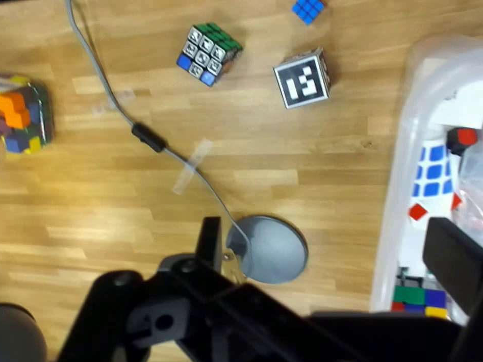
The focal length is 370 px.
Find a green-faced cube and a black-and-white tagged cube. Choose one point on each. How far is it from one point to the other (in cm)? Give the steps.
Green-faced cube: pixel (210, 52), depth ≈ 47.5 cm
Black-and-white tagged cube: pixel (301, 72), depth ≈ 46.3 cm
Gap across the image ≈ 11.7 cm
Depth gap = 47.5 - 46.3 = 1.2 cm
Total distance = √(gap across the image² + depth gap²) = √(11.7² + 1.2²) = 11.8 cm
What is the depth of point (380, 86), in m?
0.497
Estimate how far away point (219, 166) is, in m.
0.620
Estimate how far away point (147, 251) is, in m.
0.756
